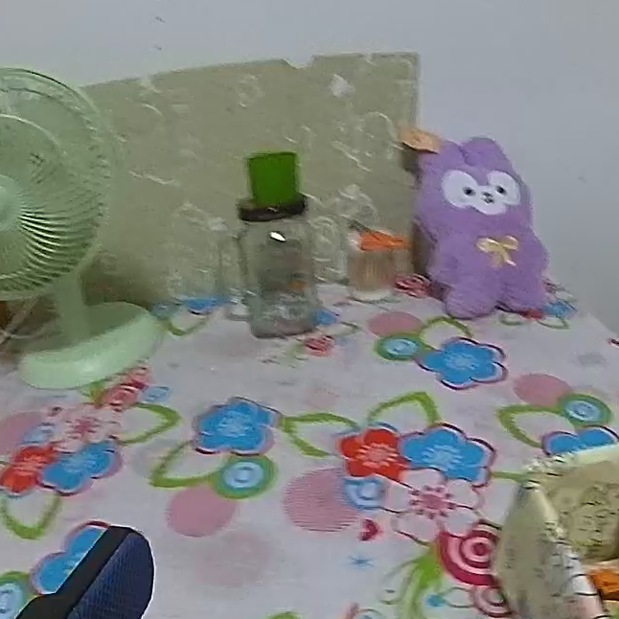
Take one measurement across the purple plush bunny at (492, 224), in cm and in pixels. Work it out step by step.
Physical size ~ 12.0 cm
Edges: (431, 240), (531, 215)
Size in the image = sqrt((531 - 431)**2 + (240 - 215)**2) = 103 px
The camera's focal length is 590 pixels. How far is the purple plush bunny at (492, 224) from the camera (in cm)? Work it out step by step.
Distance from the camera = focal length * physical size / size in the image = 590 * 12.0 / 103 = 68.7 cm
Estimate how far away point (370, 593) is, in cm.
33.4
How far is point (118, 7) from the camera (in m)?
0.529
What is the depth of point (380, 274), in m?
0.679
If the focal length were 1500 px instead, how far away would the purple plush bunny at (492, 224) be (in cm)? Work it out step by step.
Distance from the camera = focal length * physical size / size in the image = 1500 * 12.0 / 103 = 174.8 cm
